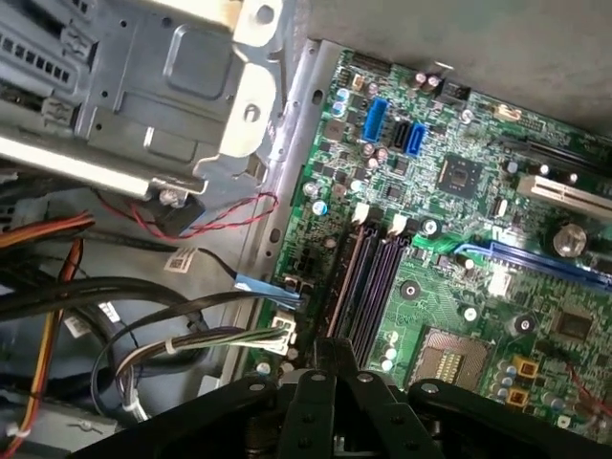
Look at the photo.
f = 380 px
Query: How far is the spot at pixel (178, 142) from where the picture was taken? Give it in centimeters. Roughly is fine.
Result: 22 centimeters
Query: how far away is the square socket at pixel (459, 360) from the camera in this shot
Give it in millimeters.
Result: 229 millimeters
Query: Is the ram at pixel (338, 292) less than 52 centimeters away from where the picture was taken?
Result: Yes
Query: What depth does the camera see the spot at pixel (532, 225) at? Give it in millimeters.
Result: 224 millimeters
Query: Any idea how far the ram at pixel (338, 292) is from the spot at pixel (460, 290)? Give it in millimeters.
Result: 75 millimeters
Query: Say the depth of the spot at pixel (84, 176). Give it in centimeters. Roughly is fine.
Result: 8 centimeters
